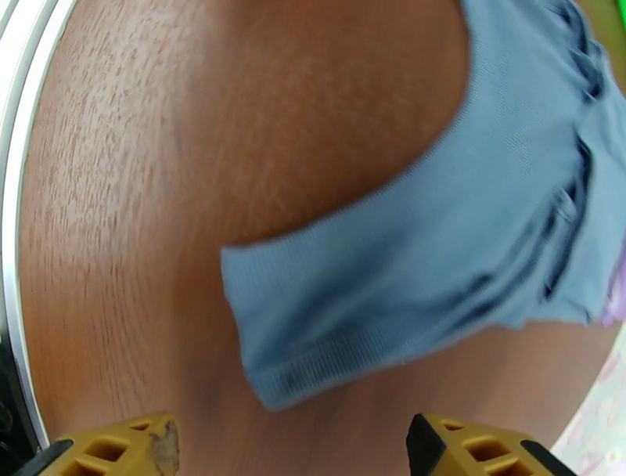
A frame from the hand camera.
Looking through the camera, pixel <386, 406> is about 0.18 m away.
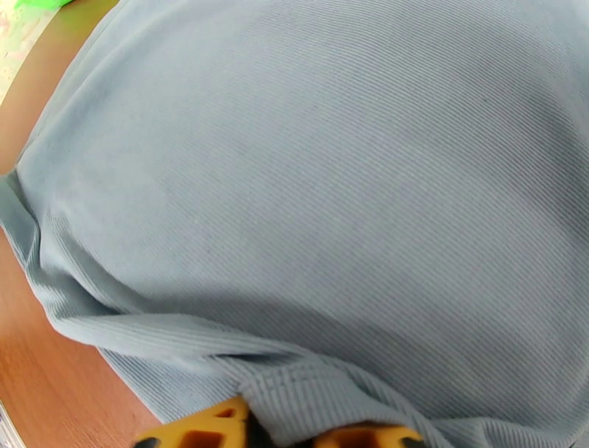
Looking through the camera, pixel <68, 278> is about 0.13 m away.
